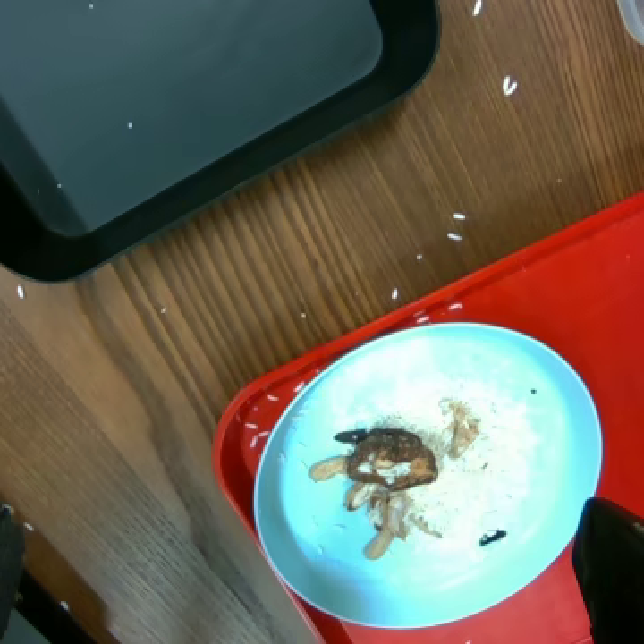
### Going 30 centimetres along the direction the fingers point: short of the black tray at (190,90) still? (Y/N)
N

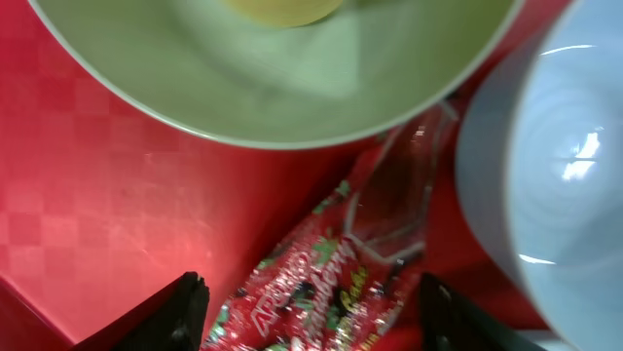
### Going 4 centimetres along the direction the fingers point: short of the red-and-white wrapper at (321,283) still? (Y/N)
N

